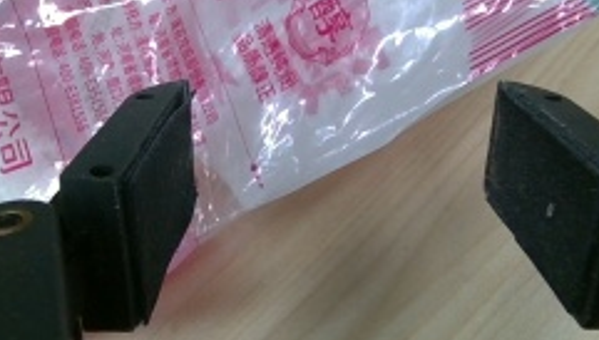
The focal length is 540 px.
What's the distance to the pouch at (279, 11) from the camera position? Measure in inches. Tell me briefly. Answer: 5.1 inches or so.
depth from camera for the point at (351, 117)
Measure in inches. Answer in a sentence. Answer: I'd say 4.4 inches.
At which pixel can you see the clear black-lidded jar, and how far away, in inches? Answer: I'd need a view that shows the clear black-lidded jar, and this one doesn't.
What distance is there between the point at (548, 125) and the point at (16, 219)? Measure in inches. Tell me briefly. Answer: Approximately 3.0 inches.
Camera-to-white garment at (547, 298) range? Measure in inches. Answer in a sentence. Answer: I don't see a white garment.
